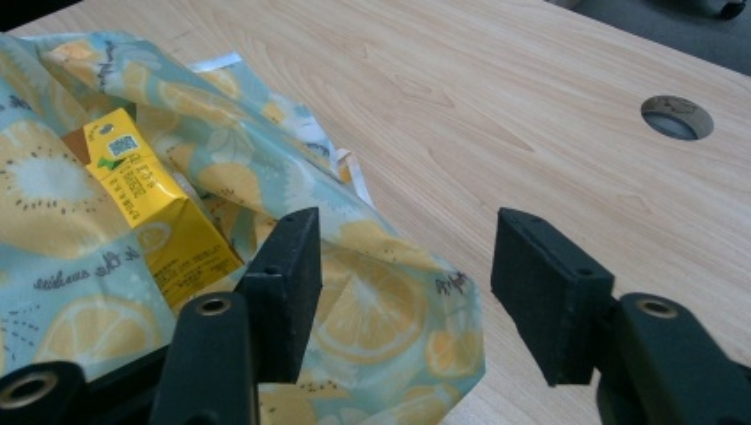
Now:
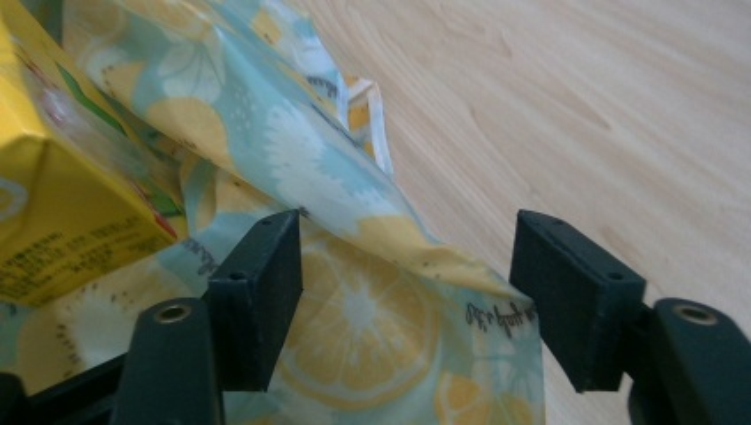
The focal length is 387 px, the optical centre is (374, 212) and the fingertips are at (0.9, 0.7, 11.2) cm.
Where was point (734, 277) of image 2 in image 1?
[632, 244]
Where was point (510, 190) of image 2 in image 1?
[466, 204]
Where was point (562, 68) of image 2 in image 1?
[492, 110]
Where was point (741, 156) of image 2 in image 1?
[628, 158]
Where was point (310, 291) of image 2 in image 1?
[331, 284]
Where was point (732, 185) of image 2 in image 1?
[624, 179]
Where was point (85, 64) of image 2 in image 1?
[155, 148]
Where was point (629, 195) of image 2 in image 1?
[552, 196]
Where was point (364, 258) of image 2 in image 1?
[357, 258]
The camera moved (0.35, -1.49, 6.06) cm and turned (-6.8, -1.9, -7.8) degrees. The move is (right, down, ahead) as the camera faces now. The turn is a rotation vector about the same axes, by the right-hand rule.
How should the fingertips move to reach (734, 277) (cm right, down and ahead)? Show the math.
Match in image 1: (632, 244)
Lens distortion: small
Corrected for the turn = (632, 244) rotated by (6.8, 1.9, 7.8) degrees = (645, 234)
Shift in x = 645 - 734 = -89 px
Pixels from centre = 645 - 374 = 271 px
Depth = (focal length * move right - pixels from centre * move ahead) / shift = (387 * 0.35 - 271 * 6.06) / (-89) = (135.45 - 1642.26) / (-89) = -1506.81 / (-89) = 16.9 cm
Right of the camera ≈ 15.9 cm
Down from the camera ≈ 2.9 cm
From the fingertips = (right, down, depth) - fingertips = (15.9, 2.9, 16.9) - (0.9, 0.7, 11.2) = (15.0, 2.2, 5.7) cm
Between the fingers? no
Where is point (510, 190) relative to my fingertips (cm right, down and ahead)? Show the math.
Match in image 1: (466, 204)
Lens distortion: small, but the shift is too small to rely on once the turn is undone
Depth by eye ≈ 18.9 cm
Right of the camera = (x - centre x) * depth / focal length = (510 - 374) * 18.9 / 387 = 6.6 cm
Down from the camera = (y - centre y) * depth / focal length = (190 - 212) * 18.9 / 387 = -1.1 cm
From the fingertips = (right, down, depth) - fingertips = (6.6, -1.1, 18.9) - (0.9, 0.7, 11.2) = (5.7, -1.8, 7.7) cm
Between the fingers? no
